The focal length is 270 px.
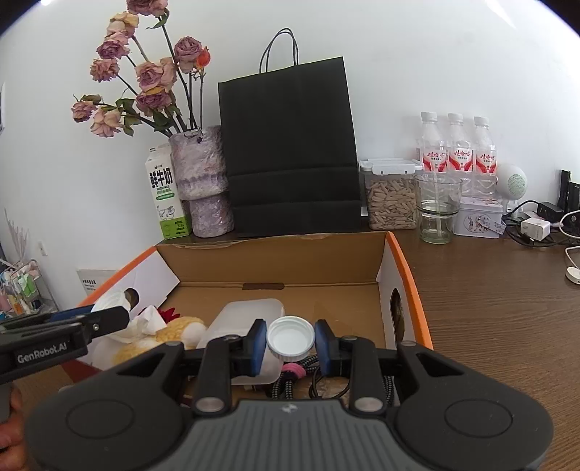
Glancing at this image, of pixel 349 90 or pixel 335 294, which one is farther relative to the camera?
pixel 349 90

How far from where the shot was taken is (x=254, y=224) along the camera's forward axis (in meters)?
0.536

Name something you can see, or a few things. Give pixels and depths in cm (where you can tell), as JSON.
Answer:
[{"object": "translucent plastic container", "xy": [250, 315]}, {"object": "smaller white cap", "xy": [291, 336], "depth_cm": 13.5}, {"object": "yellow plush toy", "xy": [174, 328], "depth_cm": 20.9}, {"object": "glass", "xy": [437, 210]}, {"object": "seed jar", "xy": [392, 198], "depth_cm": 45.3}]

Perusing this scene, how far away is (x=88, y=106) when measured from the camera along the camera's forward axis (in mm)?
409

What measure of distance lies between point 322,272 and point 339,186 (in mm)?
199

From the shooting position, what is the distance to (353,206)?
0.469 meters

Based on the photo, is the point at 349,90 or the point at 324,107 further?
the point at 349,90

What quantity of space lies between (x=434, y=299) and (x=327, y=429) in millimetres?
283

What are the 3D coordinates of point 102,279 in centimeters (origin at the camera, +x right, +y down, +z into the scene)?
(-79.9, 7.9, 93.9)

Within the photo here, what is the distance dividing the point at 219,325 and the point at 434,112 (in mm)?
558

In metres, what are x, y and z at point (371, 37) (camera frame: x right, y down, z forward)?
(0.168, -0.467, 0.396)

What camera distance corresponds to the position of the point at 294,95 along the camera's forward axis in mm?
413

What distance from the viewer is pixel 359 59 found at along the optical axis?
16.87 inches

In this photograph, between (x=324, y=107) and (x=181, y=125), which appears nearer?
(x=324, y=107)

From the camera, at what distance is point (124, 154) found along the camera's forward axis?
658mm

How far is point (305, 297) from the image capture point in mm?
324

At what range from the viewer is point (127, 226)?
0.774 m

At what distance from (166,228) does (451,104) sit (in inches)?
28.13
